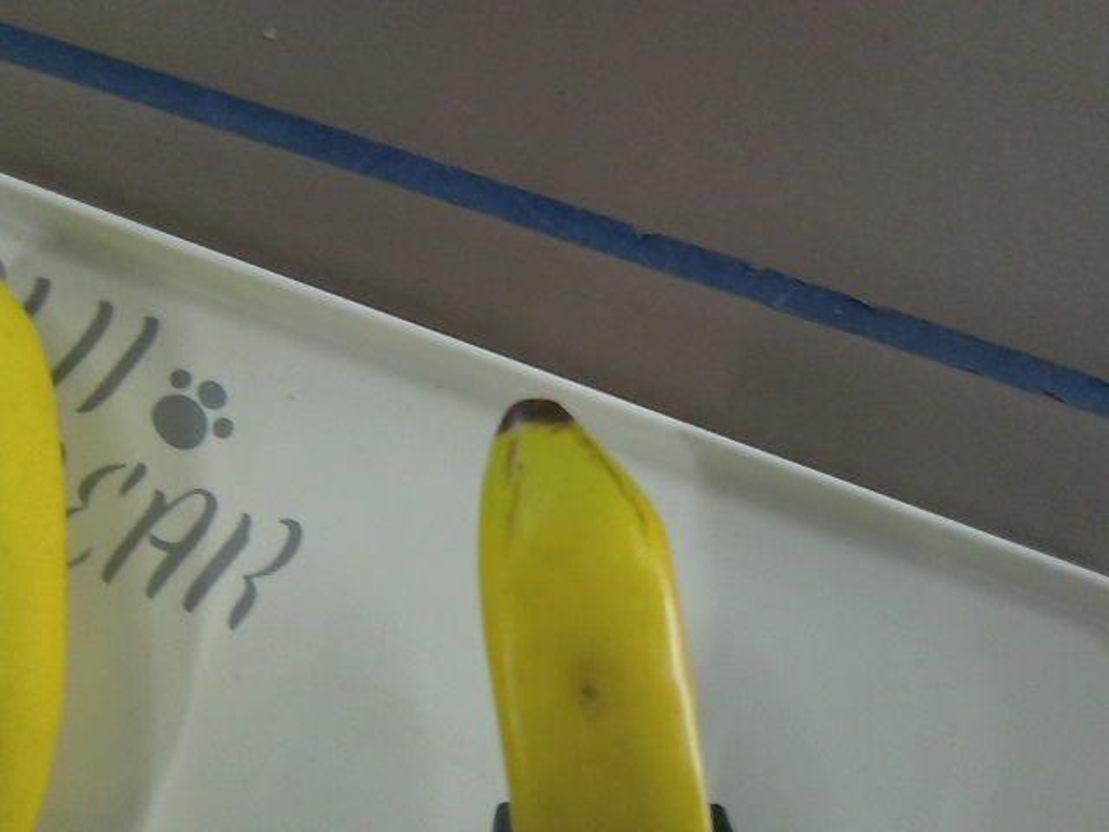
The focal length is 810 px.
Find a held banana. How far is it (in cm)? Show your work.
Pixel: (588, 640)
Endpoints: (486, 634), (678, 607)
Apparent size = √((678 − 486)² + (634 − 607)²) = 194 px
True size ≈ 3.4 cm
Distance = focal length × true size / apparent size = 810 × 3.4 / 194 = 14.2 cm
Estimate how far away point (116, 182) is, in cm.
20.8
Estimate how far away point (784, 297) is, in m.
0.216
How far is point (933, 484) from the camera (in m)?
0.214
